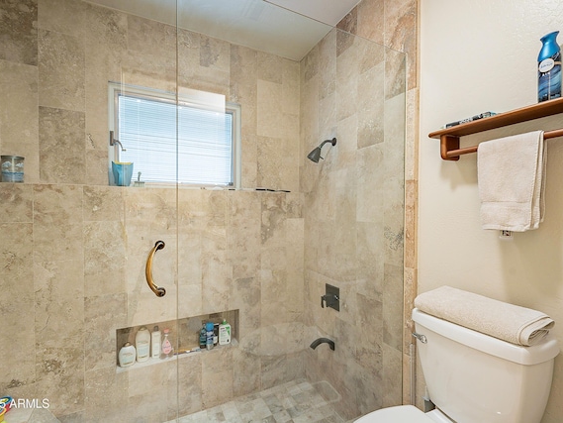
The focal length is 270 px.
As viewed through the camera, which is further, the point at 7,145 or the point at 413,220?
the point at 7,145

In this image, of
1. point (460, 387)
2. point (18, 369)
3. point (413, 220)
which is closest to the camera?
point (460, 387)

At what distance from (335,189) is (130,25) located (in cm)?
160

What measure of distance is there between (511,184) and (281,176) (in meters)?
0.97

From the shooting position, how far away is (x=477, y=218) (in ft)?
3.32

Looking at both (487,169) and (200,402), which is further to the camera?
(200,402)

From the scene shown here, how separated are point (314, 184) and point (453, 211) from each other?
66 centimetres

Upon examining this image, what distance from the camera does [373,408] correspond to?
1.34m

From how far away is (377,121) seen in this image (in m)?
1.35

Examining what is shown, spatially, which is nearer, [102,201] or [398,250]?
[398,250]

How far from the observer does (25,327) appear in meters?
1.53

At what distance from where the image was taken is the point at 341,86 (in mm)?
1402

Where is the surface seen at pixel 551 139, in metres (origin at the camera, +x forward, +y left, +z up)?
(0.82, -0.86, 0.23)

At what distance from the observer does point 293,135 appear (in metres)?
1.43

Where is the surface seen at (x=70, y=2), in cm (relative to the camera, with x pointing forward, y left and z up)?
(161, 120, 120)

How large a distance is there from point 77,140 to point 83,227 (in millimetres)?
508

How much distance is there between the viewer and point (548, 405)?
2.67 feet

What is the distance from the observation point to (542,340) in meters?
0.75

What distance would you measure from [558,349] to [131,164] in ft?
6.66

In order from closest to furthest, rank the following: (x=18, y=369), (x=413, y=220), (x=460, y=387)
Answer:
(x=460, y=387)
(x=413, y=220)
(x=18, y=369)

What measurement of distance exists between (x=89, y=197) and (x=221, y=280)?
3.11 ft

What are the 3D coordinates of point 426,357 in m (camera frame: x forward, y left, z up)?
(1.01, -0.56, -0.56)

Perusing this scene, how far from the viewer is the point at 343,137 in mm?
1401
